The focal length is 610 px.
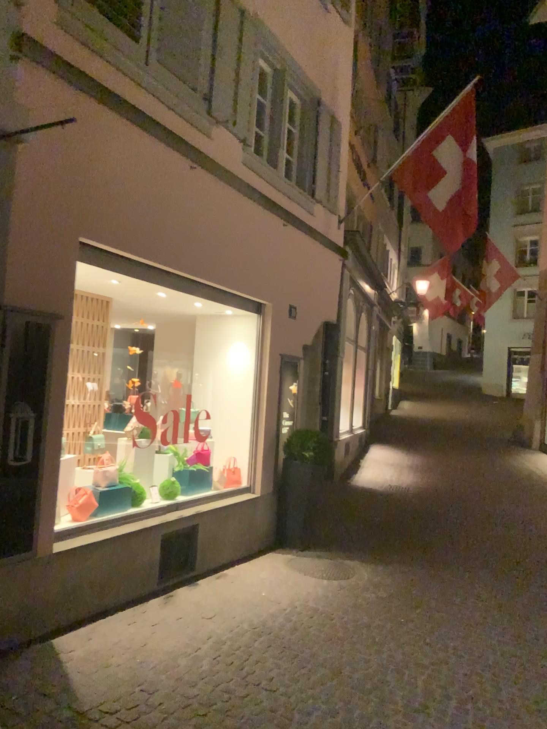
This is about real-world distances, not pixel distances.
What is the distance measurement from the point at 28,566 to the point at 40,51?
3214 millimetres

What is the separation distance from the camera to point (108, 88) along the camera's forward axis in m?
4.39

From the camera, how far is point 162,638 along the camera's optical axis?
13.6 feet

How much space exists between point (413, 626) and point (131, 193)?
13.3 ft

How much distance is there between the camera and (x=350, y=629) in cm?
466

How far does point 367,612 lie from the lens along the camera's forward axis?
4988 millimetres

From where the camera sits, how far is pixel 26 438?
3.77 meters

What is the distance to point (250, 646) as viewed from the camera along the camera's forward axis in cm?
419

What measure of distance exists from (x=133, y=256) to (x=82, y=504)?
1.95 metres

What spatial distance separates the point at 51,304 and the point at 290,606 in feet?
9.88

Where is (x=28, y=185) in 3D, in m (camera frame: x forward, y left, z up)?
(3.77, 1.51, 1.06)

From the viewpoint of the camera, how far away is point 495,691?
4.09 meters

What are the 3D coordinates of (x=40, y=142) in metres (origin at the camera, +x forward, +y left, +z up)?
(3.87, 1.48, 1.36)

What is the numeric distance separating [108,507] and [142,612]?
0.89 metres

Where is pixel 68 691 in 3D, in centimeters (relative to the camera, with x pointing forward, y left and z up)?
(329, 110, -181)

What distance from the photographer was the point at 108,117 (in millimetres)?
4426

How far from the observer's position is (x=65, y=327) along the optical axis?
13.2 feet
